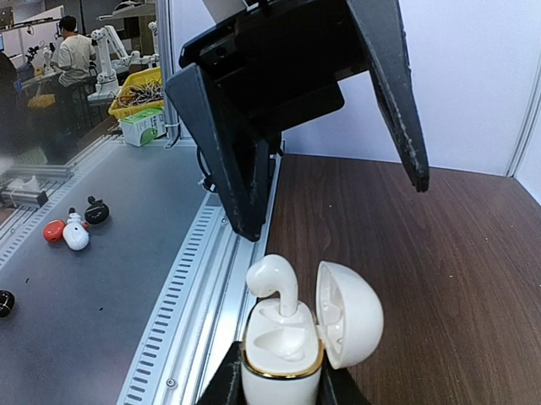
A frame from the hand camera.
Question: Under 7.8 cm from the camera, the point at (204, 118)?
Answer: nope

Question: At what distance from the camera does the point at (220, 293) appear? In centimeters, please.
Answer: I'd estimate 35.4 cm.

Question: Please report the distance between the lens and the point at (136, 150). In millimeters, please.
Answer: Roughly 693 mm from the viewpoint.

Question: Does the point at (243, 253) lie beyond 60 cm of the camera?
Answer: nope

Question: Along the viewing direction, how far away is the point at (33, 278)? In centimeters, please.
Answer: Looks like 33.4 cm.

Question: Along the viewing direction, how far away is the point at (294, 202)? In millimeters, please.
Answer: About 524 mm.

